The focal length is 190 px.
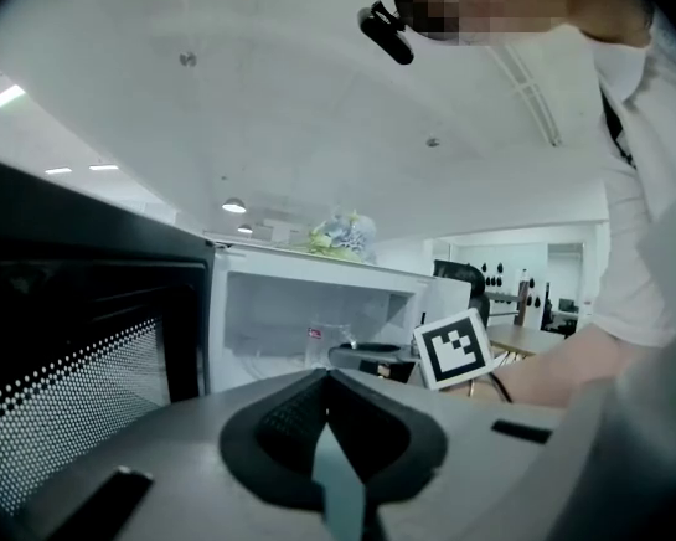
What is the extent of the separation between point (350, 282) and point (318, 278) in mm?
45

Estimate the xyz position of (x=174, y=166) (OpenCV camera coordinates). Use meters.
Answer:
(-2.912, -1.897, 2.437)

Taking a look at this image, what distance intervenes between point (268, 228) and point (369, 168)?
4042 mm

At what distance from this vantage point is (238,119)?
94.08 inches

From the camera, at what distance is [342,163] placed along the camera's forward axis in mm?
3708

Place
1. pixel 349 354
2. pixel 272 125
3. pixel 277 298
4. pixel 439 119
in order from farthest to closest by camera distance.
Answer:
pixel 272 125 → pixel 439 119 → pixel 277 298 → pixel 349 354

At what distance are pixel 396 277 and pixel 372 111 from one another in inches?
128.64

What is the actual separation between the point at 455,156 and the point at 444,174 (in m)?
0.556

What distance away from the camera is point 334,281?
23.4cm

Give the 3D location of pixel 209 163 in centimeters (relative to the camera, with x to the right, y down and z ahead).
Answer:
(-275.2, -234.6, 322.0)

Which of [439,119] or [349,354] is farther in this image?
[439,119]

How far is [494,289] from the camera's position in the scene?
159.08 inches

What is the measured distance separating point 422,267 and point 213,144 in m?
5.372

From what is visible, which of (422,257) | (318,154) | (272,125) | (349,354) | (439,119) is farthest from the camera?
(422,257)

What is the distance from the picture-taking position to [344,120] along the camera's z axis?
8.575 feet

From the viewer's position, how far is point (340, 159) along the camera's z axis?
3.597 m

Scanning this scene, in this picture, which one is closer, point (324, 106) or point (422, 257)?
point (324, 106)

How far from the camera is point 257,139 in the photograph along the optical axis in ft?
9.609

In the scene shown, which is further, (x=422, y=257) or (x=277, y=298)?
(x=422, y=257)

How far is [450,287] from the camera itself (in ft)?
0.994

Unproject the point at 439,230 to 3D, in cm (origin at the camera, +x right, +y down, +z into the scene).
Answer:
(219.8, -87.9, 374.3)

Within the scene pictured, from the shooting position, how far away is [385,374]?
205 millimetres

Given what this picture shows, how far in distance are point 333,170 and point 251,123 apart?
6.526ft
